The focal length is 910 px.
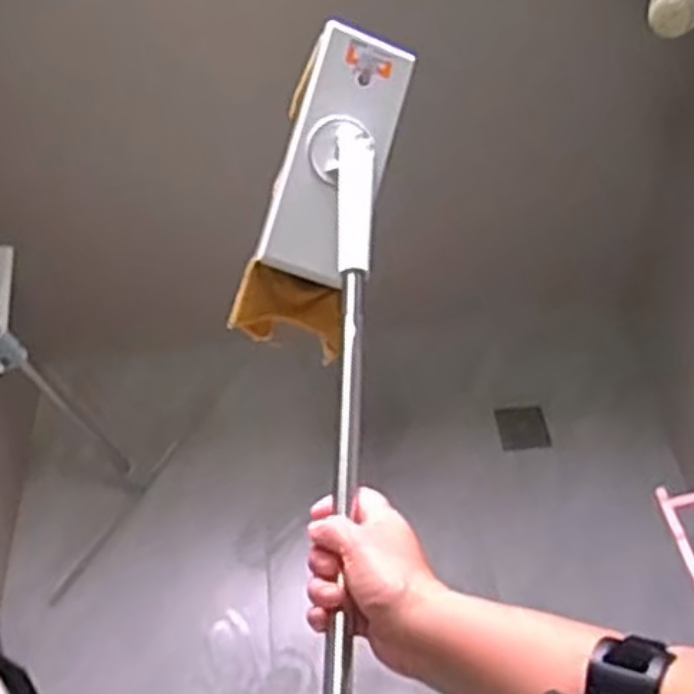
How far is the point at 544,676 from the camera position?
1.656ft

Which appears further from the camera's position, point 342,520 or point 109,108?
point 109,108

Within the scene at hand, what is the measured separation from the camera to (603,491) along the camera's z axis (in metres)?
1.792

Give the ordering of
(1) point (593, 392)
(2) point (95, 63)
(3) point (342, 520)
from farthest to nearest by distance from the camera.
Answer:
(1) point (593, 392) → (2) point (95, 63) → (3) point (342, 520)

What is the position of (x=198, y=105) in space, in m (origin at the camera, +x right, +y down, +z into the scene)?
(-0.275, -0.447, 1.633)

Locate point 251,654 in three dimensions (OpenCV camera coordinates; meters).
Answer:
(-0.160, 0.498, 1.569)

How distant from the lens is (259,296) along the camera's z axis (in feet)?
2.948

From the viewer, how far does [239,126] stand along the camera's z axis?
5.447 feet

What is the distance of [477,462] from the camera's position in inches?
74.13

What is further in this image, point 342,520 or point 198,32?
point 198,32

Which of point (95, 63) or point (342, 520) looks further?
point (95, 63)

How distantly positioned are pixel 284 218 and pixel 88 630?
104.8 cm

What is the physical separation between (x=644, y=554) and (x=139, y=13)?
52.04 inches

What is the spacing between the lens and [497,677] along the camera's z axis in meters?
0.525

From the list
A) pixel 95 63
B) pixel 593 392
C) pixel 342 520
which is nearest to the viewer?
pixel 342 520

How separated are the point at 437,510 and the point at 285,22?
3.248 ft

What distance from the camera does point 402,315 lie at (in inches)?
71.88

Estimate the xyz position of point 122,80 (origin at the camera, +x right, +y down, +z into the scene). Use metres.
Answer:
(-0.402, -0.476, 1.573)

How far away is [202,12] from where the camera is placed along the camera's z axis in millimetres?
1515

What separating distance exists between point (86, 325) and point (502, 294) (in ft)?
2.676

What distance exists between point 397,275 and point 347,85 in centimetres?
90.6

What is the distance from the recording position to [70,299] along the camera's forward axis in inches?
69.10

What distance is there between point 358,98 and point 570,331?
3.284 ft
